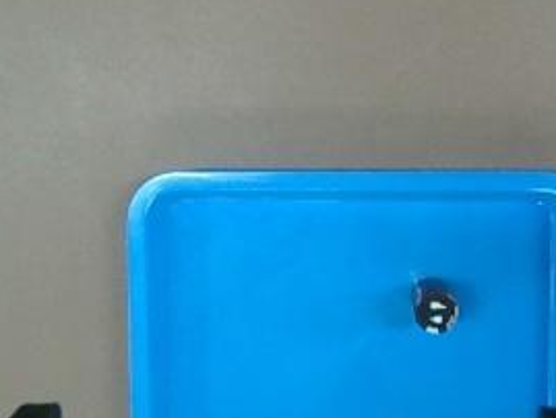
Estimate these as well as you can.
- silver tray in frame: No.
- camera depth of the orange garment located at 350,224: Not in this picture.
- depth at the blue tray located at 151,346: 60.5 cm.
